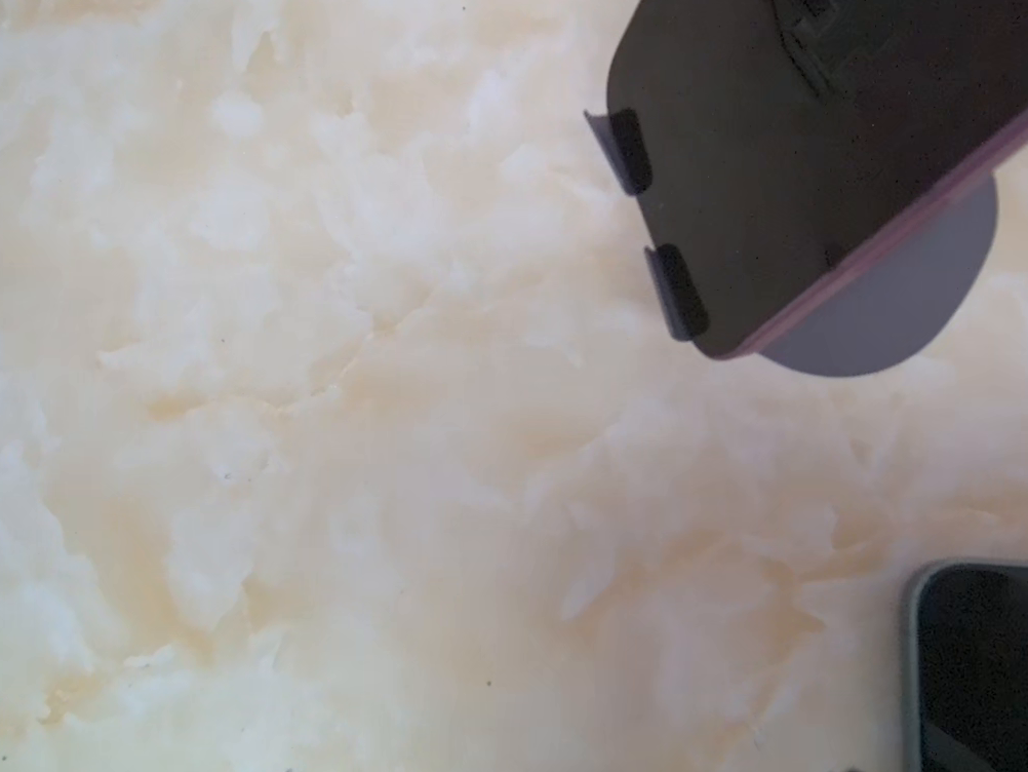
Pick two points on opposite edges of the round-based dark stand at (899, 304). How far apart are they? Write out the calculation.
Actual size ≈ 6.0 cm
Edges: (809, 374), (995, 230)
Size in pixels = sqrt((995 - 809)^2 + (374 - 230)^2) = 235 px
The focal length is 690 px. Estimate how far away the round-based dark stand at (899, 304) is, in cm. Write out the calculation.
Depth = focal length * actual size / size in pixels = 690 * 6.0 / 235 = 17.6 cm
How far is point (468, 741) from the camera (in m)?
0.165
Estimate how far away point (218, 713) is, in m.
0.172
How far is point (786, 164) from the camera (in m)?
0.116
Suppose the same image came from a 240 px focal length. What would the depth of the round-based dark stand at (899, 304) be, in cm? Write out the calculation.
Depth = focal length * actual size / size in pixels = 240 * 6.0 / 235 = 6.1 cm
